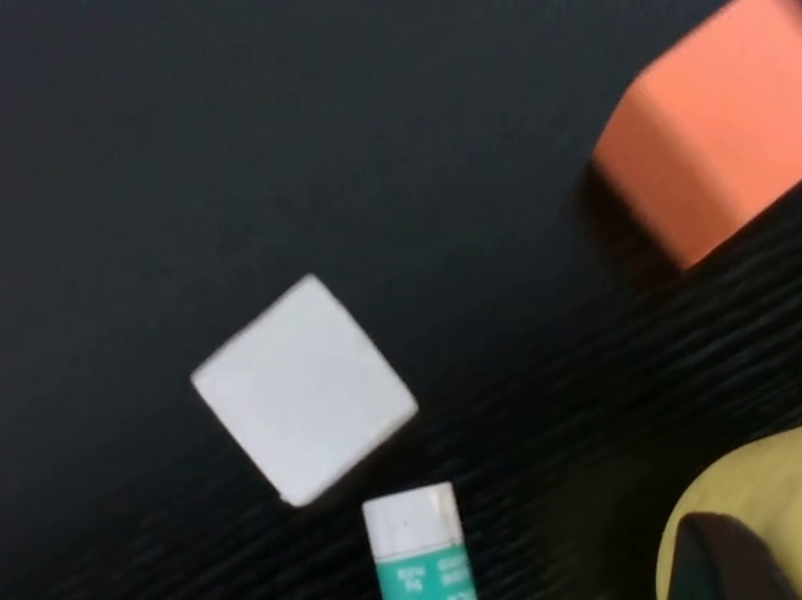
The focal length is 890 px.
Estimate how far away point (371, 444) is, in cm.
22.3
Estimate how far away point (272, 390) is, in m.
0.223
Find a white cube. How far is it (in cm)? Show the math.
Position in the image: (304, 391)
Edge pixels: (249, 324), (360, 460)
Size in pixels = √((360 − 249)² + (460 − 324)²) = 176 px
Physical size ≈ 4.4 cm
Distance from the camera = focal length × physical size / size in pixels = 890 × 4.4 / 176 = 22.3 cm
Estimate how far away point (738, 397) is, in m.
0.233
